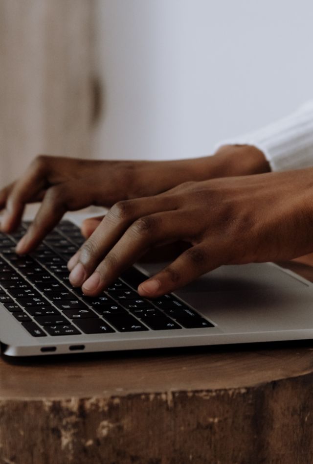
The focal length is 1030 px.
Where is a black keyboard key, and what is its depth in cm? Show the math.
Position in the image: (125, 323)
Edges: (103, 316), (147, 329)
Span in pixels = sqrt((147 - 103)^2 + (329 - 316)^2) = 46 px
Actual span ≈ 2.5 cm
Depth = focal length * actual span / span in pixels = 1030 * 2.5 / 46 = 56.0 cm
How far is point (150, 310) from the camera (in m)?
0.594
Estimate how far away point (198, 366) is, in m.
0.552
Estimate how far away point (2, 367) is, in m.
0.545
